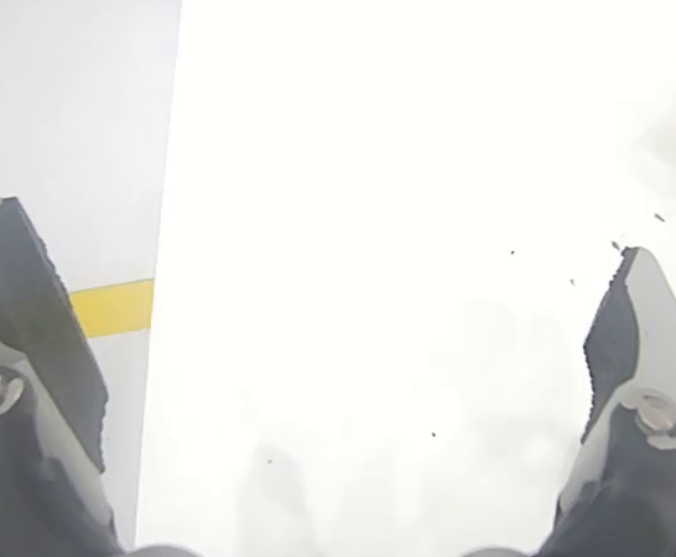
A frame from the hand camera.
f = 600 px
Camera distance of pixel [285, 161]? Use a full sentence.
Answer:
The camera sees pixel [285, 161] at a depth of 11.8 in.
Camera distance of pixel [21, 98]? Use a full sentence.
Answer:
The camera sees pixel [21, 98] at a depth of 58.4 in.
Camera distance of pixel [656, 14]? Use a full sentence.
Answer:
The camera sees pixel [656, 14] at a depth of 11.7 in.
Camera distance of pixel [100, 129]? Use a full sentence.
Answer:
The camera sees pixel [100, 129] at a depth of 53.9 in.
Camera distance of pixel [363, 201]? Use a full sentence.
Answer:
The camera sees pixel [363, 201] at a depth of 11.0 in.
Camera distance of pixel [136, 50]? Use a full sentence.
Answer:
The camera sees pixel [136, 50] at a depth of 58.5 in.
